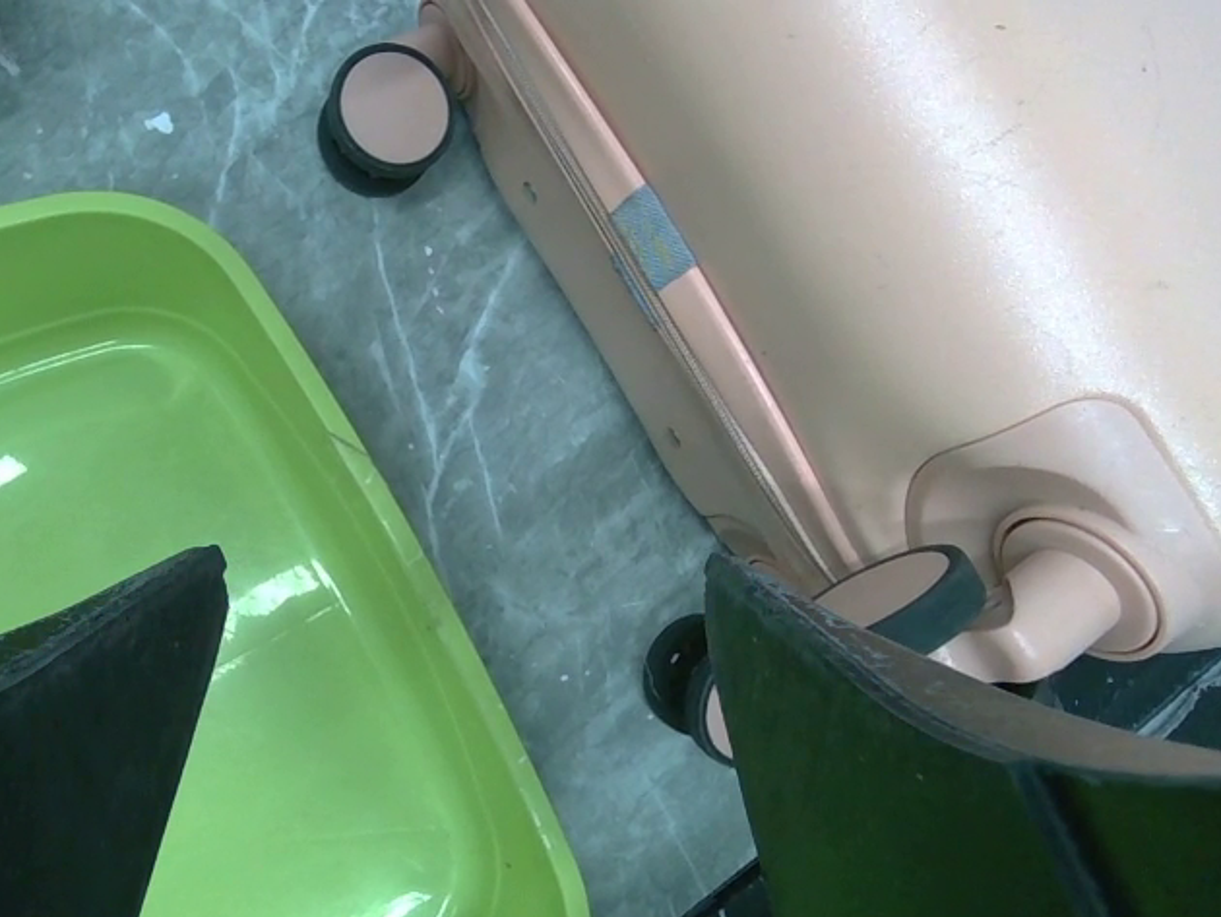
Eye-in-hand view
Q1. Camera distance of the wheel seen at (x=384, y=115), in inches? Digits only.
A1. 14.0

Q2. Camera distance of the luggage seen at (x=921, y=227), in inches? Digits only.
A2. 8.0

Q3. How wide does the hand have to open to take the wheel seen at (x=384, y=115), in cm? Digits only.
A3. 6.6

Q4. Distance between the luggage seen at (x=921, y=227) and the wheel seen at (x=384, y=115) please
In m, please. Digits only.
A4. 0.232

